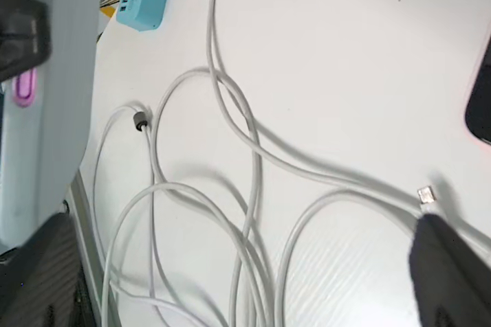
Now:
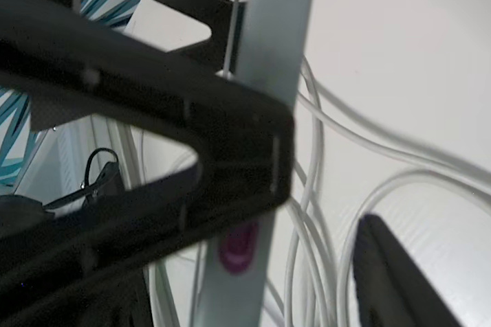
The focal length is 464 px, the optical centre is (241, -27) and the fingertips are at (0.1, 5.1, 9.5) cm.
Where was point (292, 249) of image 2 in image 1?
[235, 273]
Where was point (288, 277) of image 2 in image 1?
[232, 300]
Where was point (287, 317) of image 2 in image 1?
out of view
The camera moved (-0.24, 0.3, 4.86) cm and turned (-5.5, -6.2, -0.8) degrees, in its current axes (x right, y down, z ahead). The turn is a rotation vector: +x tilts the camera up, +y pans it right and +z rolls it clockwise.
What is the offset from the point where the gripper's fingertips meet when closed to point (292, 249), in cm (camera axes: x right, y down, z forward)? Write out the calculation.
Match in image 1: (235, 273)
Lens distortion: small, but non-square pixels can throw off triangulation
Estimated depth ≈ 28.1 cm
Right of the camera ≈ 3.1 cm
Down from the camera ≈ 15.6 cm
Offset = (right, down, depth) − fingertips = (3.1, 15.6, 28.1) − (0.1, 5.1, 9.5) = (3.0, 10.5, 18.6) cm
If I closed now, would that point be between the fingertips? no
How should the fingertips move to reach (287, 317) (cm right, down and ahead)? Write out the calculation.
Match in image 1: out of view, so can't triangulate
Estimated depth ≈ 26.7 cm
Right of the camera ≈ 2.7 cm
Down from the camera ≈ 18.5 cm
Offset = (right, down, depth) − fingertips = (2.7, 18.5, 26.7) − (0.1, 5.1, 9.5) = (2.6, 13.4, 17.2) cm
If I closed now, would that point be between the fingertips? no
